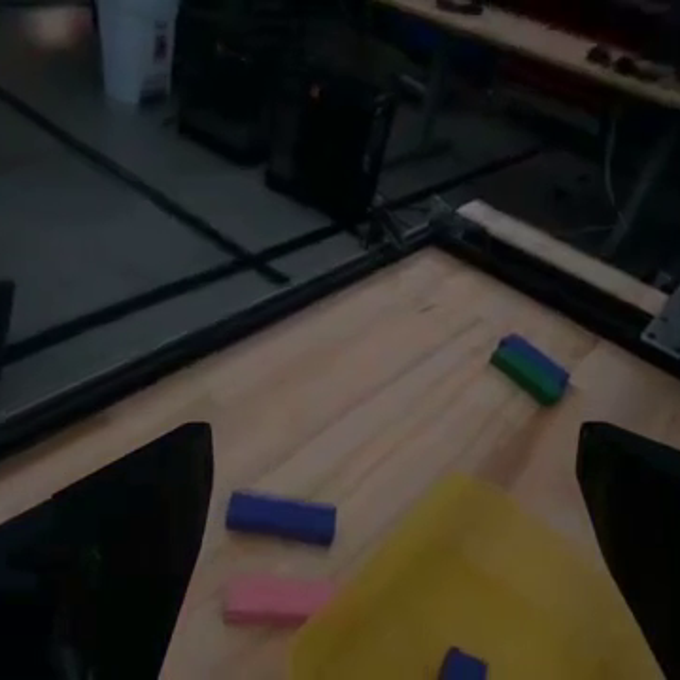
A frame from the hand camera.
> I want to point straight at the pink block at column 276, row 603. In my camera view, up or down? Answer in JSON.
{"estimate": "down"}
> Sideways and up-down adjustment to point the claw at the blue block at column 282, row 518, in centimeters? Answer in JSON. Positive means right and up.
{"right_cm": -5.3, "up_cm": -20.5}
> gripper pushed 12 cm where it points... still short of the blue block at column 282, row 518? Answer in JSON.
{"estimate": true}
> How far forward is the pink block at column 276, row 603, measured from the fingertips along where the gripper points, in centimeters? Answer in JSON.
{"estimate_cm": 20.7}
